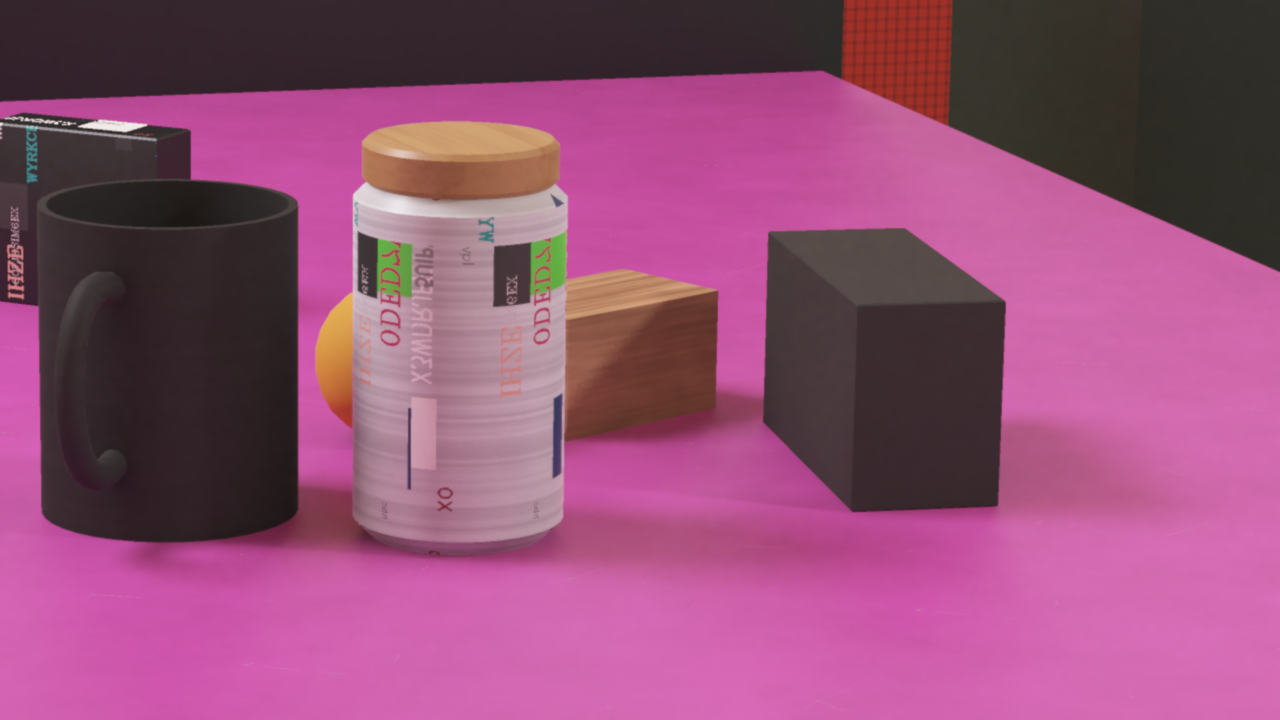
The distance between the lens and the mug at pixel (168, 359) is 1.39 meters.
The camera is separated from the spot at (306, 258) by 1.86 meters.
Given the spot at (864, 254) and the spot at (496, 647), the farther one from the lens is the spot at (864, 254).
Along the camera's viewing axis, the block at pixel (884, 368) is 1.45 meters out.
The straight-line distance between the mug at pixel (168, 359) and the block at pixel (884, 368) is 0.25 meters.
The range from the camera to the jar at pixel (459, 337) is 1.38 meters.
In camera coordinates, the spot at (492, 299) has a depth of 1.37 meters.
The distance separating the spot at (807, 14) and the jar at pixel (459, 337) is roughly 1.03 meters.
